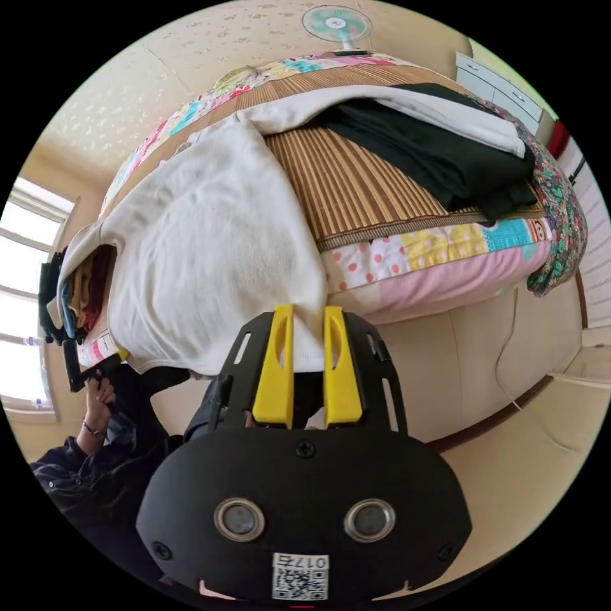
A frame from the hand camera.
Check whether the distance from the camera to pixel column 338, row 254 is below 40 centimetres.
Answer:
Yes.
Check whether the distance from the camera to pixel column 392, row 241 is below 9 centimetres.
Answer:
No.
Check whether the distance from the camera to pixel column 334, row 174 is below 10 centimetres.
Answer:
No.
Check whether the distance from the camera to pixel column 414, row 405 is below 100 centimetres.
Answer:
Yes.
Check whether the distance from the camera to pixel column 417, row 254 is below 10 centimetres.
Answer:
No.
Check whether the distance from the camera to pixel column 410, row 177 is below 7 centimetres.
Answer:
No.
